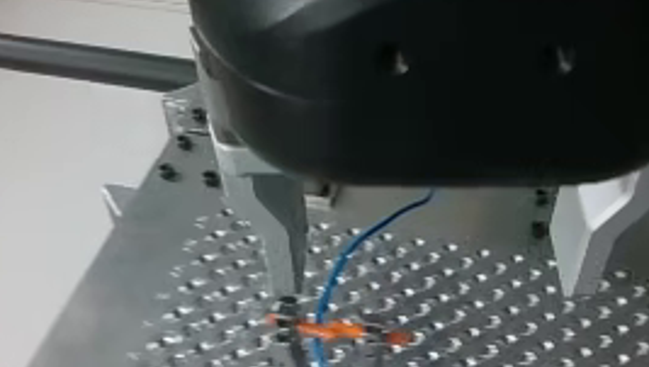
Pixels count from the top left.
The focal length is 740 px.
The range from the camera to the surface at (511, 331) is 39 centimeters.
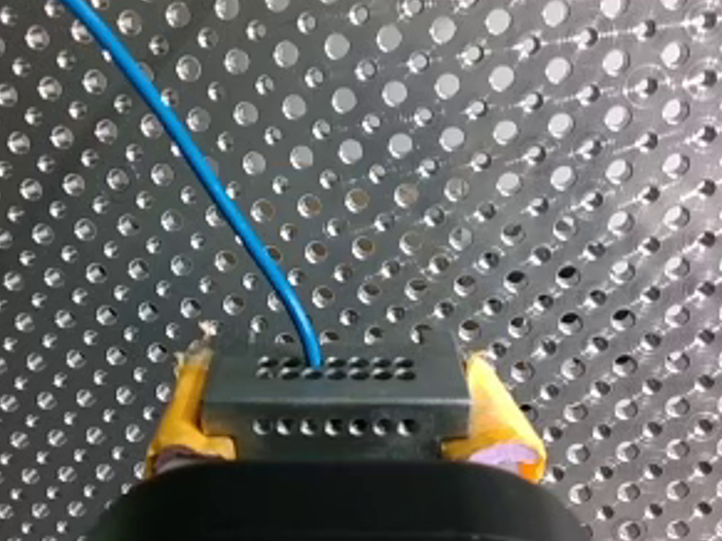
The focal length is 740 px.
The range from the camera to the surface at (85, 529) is 37 centimeters.
